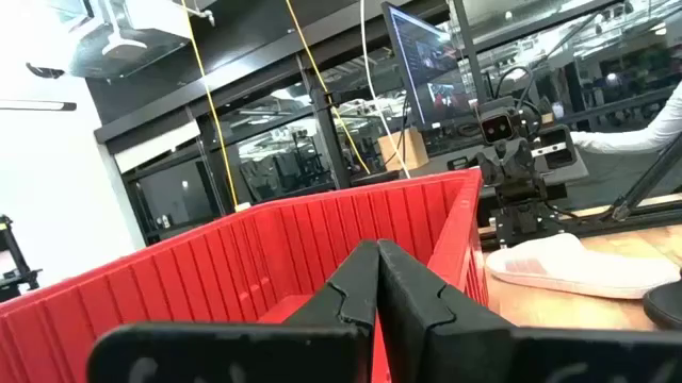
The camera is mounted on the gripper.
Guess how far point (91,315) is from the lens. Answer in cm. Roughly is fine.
40 cm
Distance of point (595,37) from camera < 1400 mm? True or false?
false
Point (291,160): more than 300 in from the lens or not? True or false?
false
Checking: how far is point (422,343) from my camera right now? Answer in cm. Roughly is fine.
6 cm
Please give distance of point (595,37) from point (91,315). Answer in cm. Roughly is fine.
438 cm
